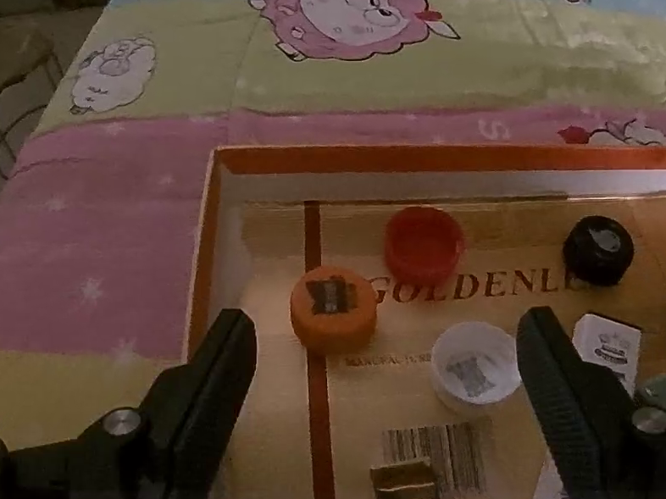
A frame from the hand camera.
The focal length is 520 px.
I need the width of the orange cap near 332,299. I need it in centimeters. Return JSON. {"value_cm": 2.8}
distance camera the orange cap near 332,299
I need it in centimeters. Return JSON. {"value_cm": 17.0}
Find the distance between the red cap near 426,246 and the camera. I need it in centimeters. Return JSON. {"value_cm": 19.6}
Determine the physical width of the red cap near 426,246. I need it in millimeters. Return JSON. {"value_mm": 30}
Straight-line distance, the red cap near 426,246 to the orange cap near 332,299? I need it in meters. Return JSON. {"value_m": 0.045}
